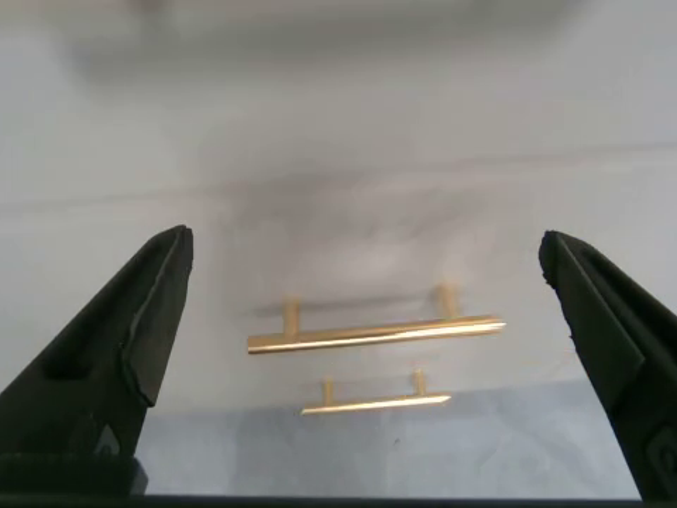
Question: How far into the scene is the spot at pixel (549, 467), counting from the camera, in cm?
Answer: 60.3 centimetres

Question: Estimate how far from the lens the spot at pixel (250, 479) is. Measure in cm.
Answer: 62.7 centimetres

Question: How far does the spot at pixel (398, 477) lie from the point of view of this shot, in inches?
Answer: 24.3 inches

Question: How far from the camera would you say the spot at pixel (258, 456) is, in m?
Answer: 0.627 metres

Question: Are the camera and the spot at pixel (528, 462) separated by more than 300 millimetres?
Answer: yes

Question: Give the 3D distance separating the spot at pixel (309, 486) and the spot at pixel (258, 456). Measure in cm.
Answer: 8.0 centimetres

